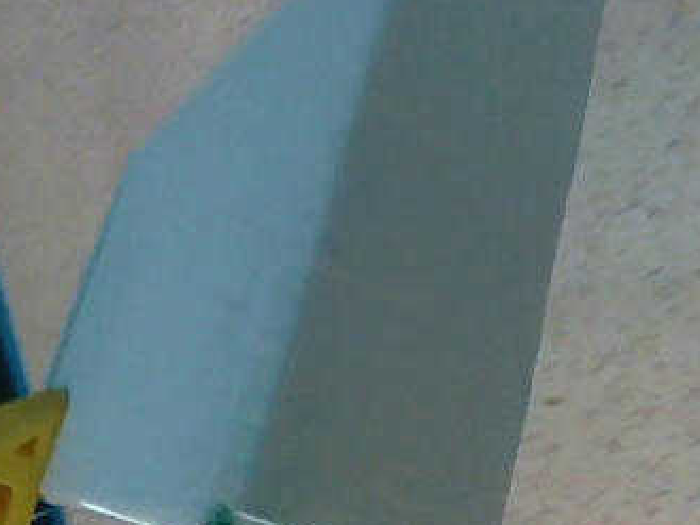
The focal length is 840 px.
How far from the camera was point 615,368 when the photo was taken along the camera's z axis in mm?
246

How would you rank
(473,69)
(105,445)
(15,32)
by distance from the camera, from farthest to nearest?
1. (15,32)
2. (105,445)
3. (473,69)

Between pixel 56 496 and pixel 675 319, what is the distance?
165 mm

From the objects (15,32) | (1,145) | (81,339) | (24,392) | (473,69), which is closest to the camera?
(473,69)

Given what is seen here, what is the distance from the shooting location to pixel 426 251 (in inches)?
4.47

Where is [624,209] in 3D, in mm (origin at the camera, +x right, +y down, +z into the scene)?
(77, -15, 234)

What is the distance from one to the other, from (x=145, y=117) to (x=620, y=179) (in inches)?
10.86

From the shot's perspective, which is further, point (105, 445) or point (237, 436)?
point (105, 445)

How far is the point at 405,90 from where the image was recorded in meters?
0.115

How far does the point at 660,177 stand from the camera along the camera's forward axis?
0.733ft

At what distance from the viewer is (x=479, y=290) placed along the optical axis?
0.118 meters

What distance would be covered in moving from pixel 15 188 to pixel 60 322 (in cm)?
10.4

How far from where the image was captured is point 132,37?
0.429 m

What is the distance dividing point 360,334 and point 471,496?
28 millimetres

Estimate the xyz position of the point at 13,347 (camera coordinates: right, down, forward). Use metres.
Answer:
(-0.310, 0.079, 0.762)

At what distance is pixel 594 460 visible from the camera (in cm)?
25.8

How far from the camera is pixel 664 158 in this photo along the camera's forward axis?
22.1 centimetres

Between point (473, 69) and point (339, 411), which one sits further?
point (473, 69)

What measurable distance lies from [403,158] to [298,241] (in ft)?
0.061

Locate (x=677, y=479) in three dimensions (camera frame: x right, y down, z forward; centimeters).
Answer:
(9.5, 6.3, 23.7)

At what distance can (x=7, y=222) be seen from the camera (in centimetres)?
65.0

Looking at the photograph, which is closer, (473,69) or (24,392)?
(473,69)

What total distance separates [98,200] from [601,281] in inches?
13.62
